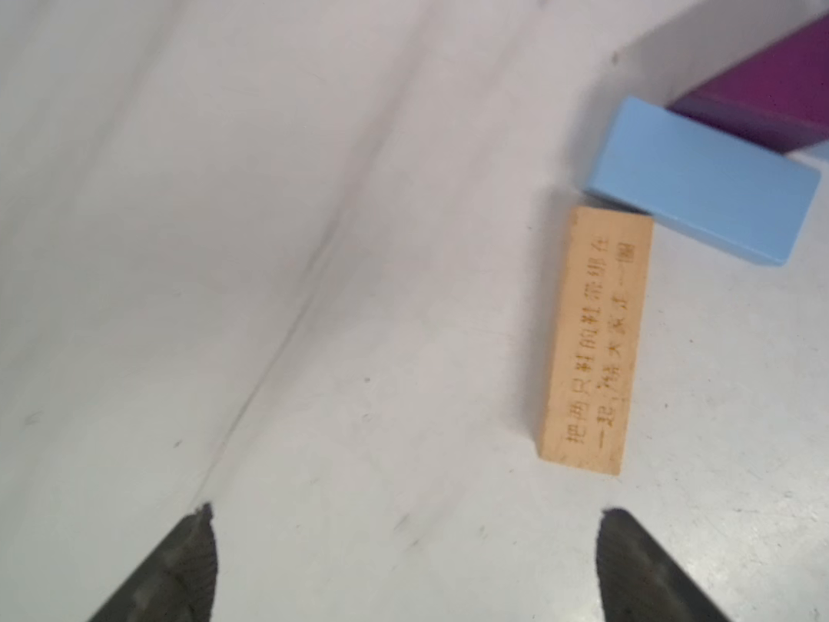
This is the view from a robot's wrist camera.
**Question:** How wide does the tan wood block at (x=602, y=285) measure? Measure in centimetres.
**Answer:** approximately 2.3 cm

**Question:** how long is the thing, the light blue block at (x=720, y=189)
Measure in centimetres.
**Answer:** approximately 5.7 cm

**Question:** What distance separates the tan wood block at (x=602, y=285) from the light blue block at (x=720, y=189)? Measure in centimetres.
**Answer:** approximately 4.1 cm

